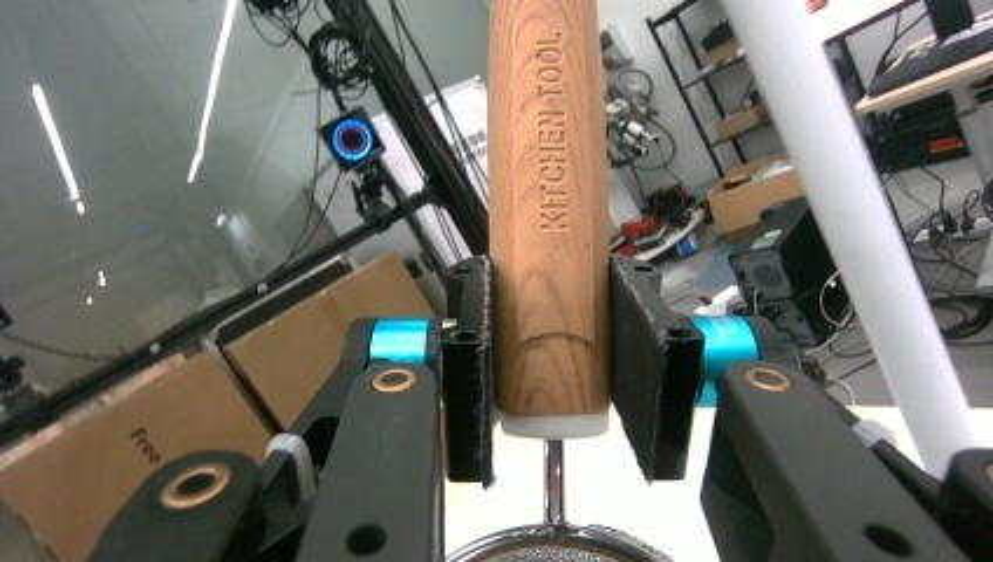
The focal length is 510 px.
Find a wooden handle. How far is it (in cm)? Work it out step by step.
Location: (546, 200)
Endpoints: (491, 220), (608, 217)
Size in the image = √((608 - 491)² + (220 - 217)²) = 117 px
Physical size ≈ 2.4 cm
Distance from the camera = focal length × physical size / size in the image = 510 × 2.4 / 117 = 10.5 cm
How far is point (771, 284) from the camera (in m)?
1.531
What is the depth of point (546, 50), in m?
0.105
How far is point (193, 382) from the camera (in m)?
1.714
